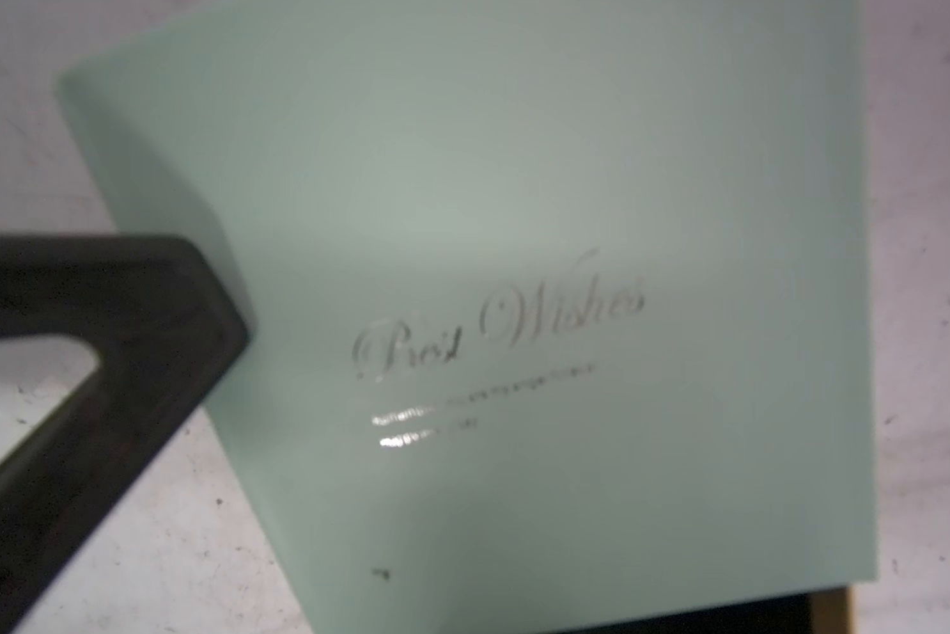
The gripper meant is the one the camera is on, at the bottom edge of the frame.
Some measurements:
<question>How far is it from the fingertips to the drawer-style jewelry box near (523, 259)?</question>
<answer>Approximately 2.9 in</answer>
